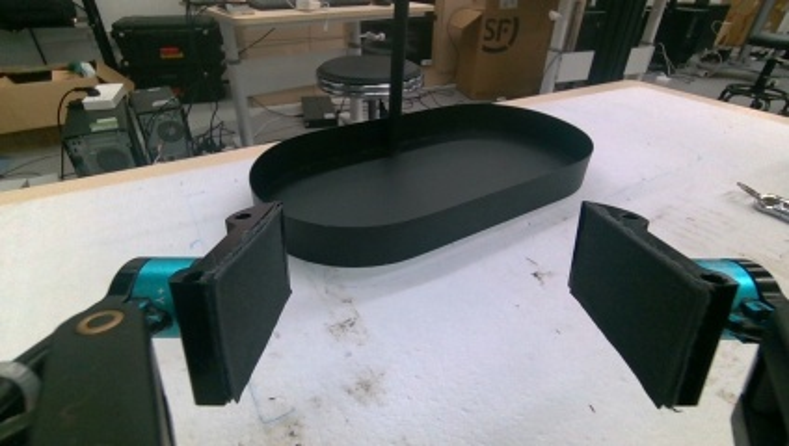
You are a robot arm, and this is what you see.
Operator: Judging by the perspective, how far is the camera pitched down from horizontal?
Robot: approximately 32°
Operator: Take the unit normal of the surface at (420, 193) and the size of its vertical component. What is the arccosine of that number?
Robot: approximately 3°
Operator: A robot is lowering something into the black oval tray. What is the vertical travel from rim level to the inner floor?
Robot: approximately 3 cm
